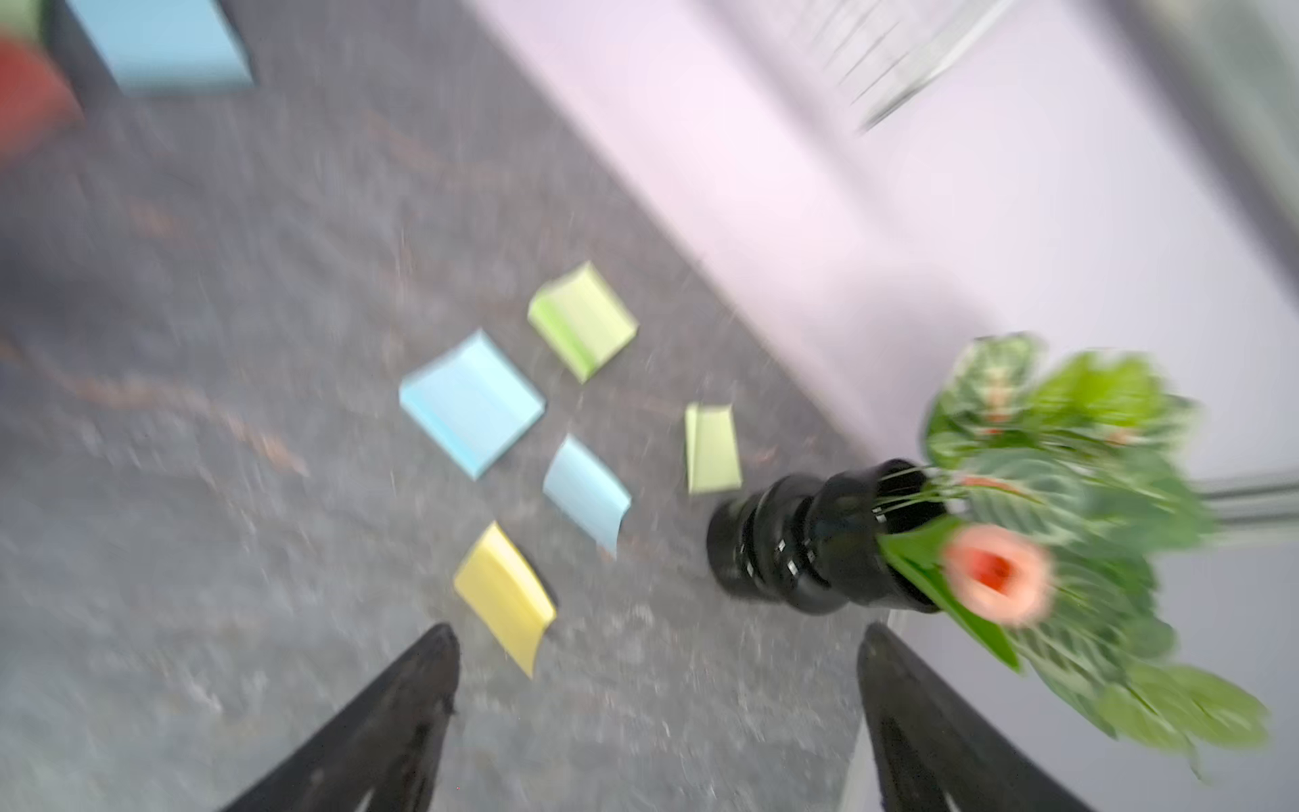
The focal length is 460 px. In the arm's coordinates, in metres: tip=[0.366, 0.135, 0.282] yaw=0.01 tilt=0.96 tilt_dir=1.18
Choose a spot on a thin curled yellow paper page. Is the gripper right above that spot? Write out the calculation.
Thin curled yellow paper page: at (503, 594)
Where the gripper would land: (464, 614)
Gap right in the picture ≈ 0.024 m
Gap up in the picture ≈ 0.012 m
Picture right, in the arm's axes = (cos(yaw), sin(yaw)) = (cos(0.01), sin(0.01)) = (1.000, 0.010)
Picture up, in the arm's axes = (-sin(yaw), cos(yaw)) = (-0.010, 1.000)
Move = gap right · picture right + gap up · picture up = 0.024 · (1.000, 0.010) + 0.012 · (-0.010, 1.000) = (0.024, 0.012) m
Goal = tip + move = (0.366, 0.135) + (0.024, 0.012) = (0.390, 0.147) m
Length of the move = √(0.024² + 0.012²) = 0.027 m
Lined up (within 0.02 m)? 0.027 ≥ 0.02, so no
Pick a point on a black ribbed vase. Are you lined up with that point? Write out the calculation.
Black ribbed vase: at (802, 540)
Where the gripper would land: (464, 614)
Gap right in the picture ≈ 0.218 m
Gap up in the picture ≈ 0.048 m
Picture right, in the arm's axes = (cos(yaw), sin(yaw)) = (cos(0.01), sin(0.01)) = (1.000, 0.010)
Picture up, in the arm's axes = (-sin(yaw), cos(yaw)) = (-0.010, 1.000)
Move = gap right · picture right + gap up · picture up = 0.218 · (1.000, 0.010) + 0.048 · (-0.010, 1.000) = (0.218, 0.050) m
Goal = tip + move = (0.366, 0.135) + (0.218, 0.050) = (0.584, 0.185) m
Length of the move = √(0.218² + 0.050²) = 0.224 m
Lined up (within 0.02 m)? 0.224 ≥ 0.02, so no
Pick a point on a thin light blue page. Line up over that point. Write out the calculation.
Thin light blue page: at (587, 492)
Where the gripper would land: (464, 614)
Gap right in the picture ≈ 0.086 m
Gap up in the picture ≈ 0.088 m
Picture right, in the arm's axes = (cos(yaw), sin(yaw)) = (cos(0.01), sin(0.01)) = (1.000, 0.010)
Picture up, in the arm's axes = (-sin(yaw), cos(yaw)) = (-0.010, 1.000)
Move = gap right · picture right + gap up · picture up = 0.086 · (1.000, 0.010) + 0.088 · (-0.010, 1.000) = (0.085, 0.089) m
Goal = tip + move = (0.366, 0.135) + (0.085, 0.089) = (0.451, 0.224) m
Length of the move = √(0.085² + 0.089²) = 0.123 m
Lined up to begin with (within 0.02 m)? 0.123 ≥ 0.02, so no
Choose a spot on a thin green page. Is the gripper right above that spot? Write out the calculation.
Thin green page: at (711, 450)
Where the gripper would land: (464, 614)
Gap right in the picture ≈ 0.217 m
Gap up in the picture ≈ 0.142 m
Picture right, in the arm's axes = (cos(yaw), sin(yaw)) = (cos(0.01), sin(0.01)) = (1.000, 0.010)
Picture up, in the arm's axes = (-sin(yaw), cos(yaw)) = (-0.010, 1.000)
Move = gap right · picture right + gap up · picture up = 0.217 · (1.000, 0.010) + 0.142 · (-0.010, 1.000) = (0.216, 0.144) m
Goal = tip + move = (0.366, 0.135) + (0.216, 0.144) = (0.582, 0.279) m
Length of the move = √(0.216² + 0.144²) = 0.260 m
Lined up (within 0.02 m)? 0.260 ≥ 0.02, so no
